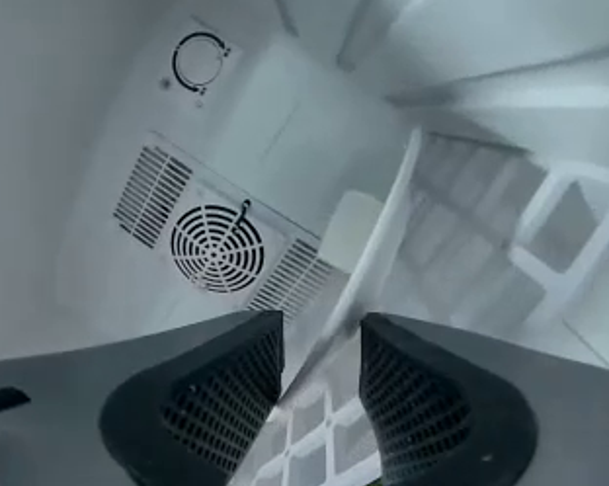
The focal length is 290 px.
<question>what depth is the point at <82, 82> at
I need it in mm.</question>
<answer>152</answer>
<question>What's the straight distance from the point at <82, 82> over to the point at <196, 38> in mm?</question>
<answer>87</answer>
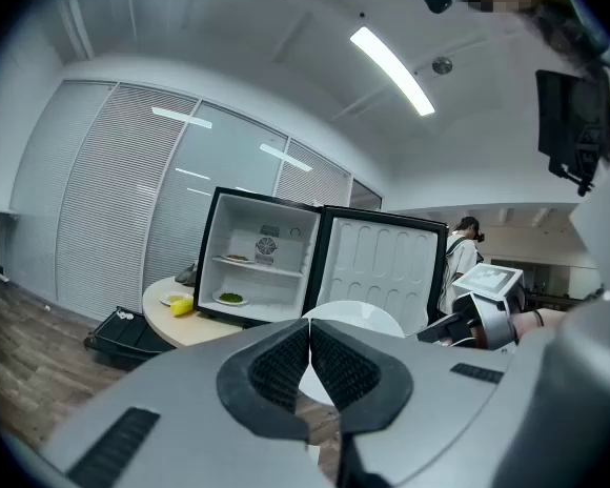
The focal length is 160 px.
<question>what depth is the point at <202, 120> at
I need it in mm.</question>
<answer>1218</answer>
<question>What's the straight distance from the point at <368, 166> over to the point at <295, 131> in mm?</question>
<answer>1471</answer>
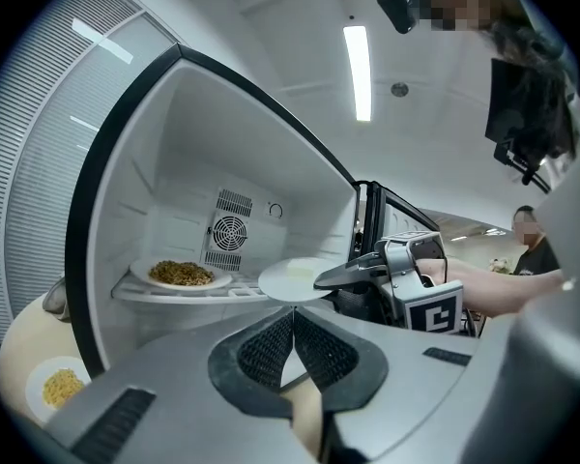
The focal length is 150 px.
<question>what depth is the fan grille at <228, 235> at
I need it in mm.</question>
<answer>319</answer>
<question>What's the straight distance from the fan grille at <228, 235> over to the point at <274, 119> in mm?</question>
<answer>252</answer>
